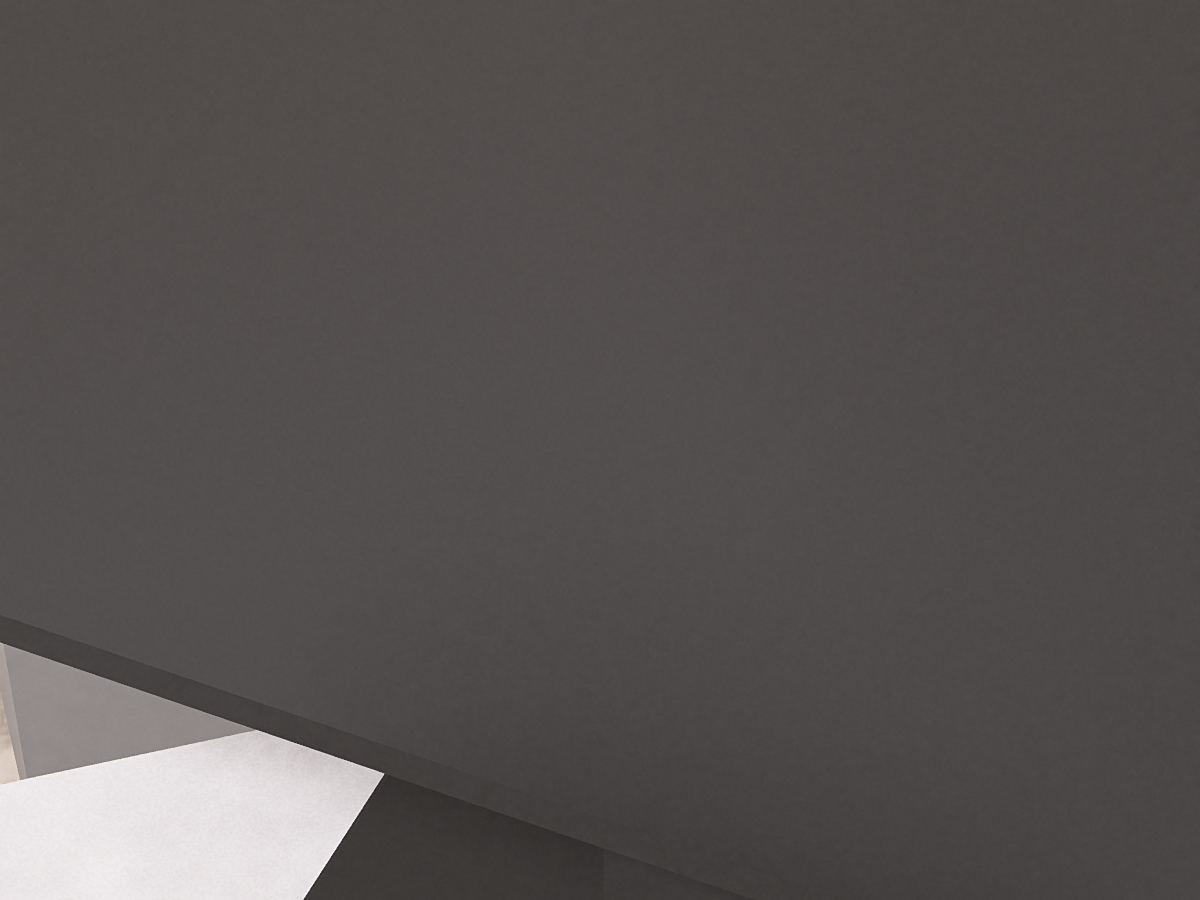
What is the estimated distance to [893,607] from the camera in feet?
2.333

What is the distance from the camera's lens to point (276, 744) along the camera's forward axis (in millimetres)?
933

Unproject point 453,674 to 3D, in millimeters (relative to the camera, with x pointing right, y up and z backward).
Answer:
(-33, -51, -786)

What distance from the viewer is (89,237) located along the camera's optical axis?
0.741 m

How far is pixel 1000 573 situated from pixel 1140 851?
0.077m

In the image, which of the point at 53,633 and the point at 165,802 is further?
the point at 165,802

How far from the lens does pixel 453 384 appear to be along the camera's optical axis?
723 mm

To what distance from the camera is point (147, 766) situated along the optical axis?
927mm

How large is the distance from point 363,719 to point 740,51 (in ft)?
0.779

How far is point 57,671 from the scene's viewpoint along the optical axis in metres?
1.844

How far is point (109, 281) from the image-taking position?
74.7cm

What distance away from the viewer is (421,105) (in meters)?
0.675

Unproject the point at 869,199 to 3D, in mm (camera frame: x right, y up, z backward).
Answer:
(50, 46, -643)

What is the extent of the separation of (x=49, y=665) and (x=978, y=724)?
117.7 cm

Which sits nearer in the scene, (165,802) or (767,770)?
(767,770)

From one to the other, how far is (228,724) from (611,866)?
1.105 metres

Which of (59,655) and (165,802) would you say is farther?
(165,802)

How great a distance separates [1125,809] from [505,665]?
143 millimetres

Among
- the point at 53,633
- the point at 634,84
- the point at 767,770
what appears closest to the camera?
the point at 634,84

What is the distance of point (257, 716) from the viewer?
2.717 ft

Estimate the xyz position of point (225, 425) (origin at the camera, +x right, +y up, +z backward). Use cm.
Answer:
(-8.2, 0.5, -76.2)

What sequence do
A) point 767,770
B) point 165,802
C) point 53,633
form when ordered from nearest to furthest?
1. point 767,770
2. point 53,633
3. point 165,802

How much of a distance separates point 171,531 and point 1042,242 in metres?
0.248
